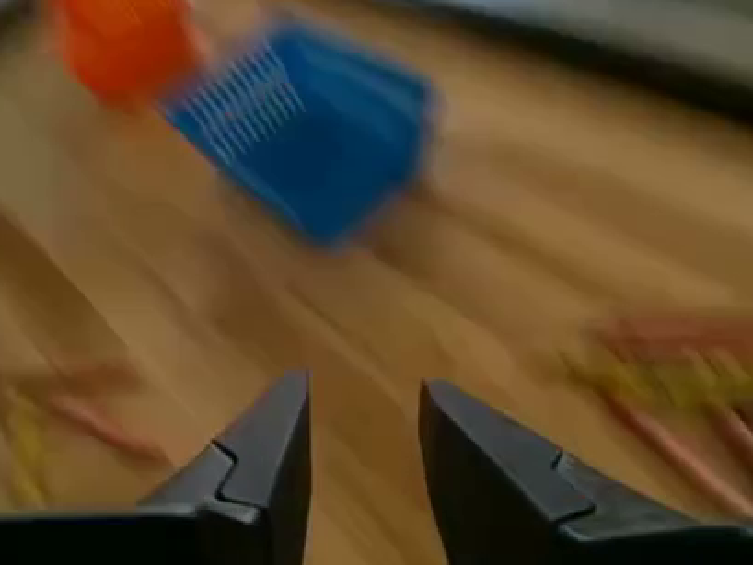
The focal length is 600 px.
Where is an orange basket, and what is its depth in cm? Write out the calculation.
Pixel: (118, 2)
Endpoints: (61, 42), (186, 17)
Apparent span = sqrt((186 - 61)^2 + (42 - 17)^2) = 127 px
Real span: about 9.9 cm
Distance = focal length * real span / apparent span = 600 * 9.9 / 127 = 46.8 cm
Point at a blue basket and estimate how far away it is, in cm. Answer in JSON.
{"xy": [306, 118], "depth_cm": 41.8}
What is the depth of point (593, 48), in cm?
36.9
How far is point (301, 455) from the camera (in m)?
0.078
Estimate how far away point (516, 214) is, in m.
0.334
